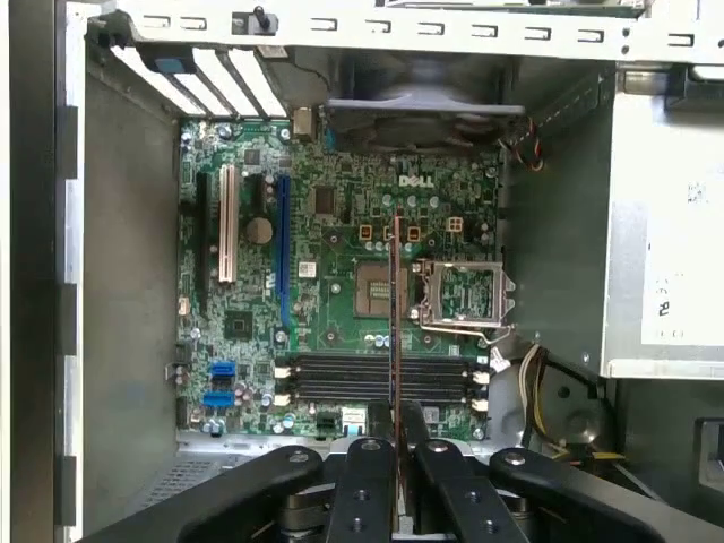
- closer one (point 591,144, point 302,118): point 591,144
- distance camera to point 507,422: 14.3 inches
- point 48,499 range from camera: 7.6 inches
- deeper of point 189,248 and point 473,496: point 189,248
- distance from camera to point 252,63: 9.4 inches
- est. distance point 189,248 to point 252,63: 6.3 inches
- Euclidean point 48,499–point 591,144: 11.8 inches
